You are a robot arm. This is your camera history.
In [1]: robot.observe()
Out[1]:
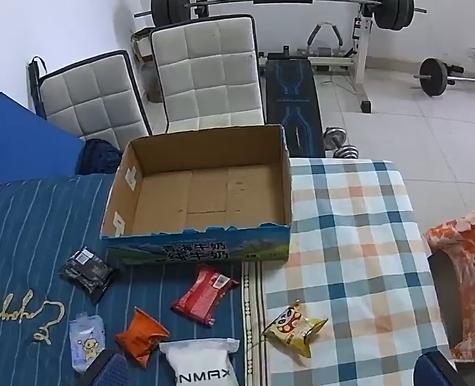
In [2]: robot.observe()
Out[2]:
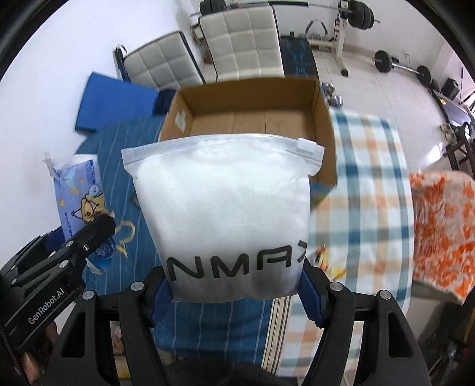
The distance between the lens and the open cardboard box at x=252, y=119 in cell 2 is forty-three centimetres.
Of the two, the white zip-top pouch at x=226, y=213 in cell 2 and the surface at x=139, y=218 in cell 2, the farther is the surface at x=139, y=218 in cell 2.
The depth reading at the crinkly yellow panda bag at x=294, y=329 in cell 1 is fifty centimetres.
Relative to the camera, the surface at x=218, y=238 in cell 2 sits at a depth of eight centimetres.
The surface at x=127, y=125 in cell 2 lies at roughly fifty-three centimetres from the camera.
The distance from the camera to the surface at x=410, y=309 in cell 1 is fifty-two centimetres.
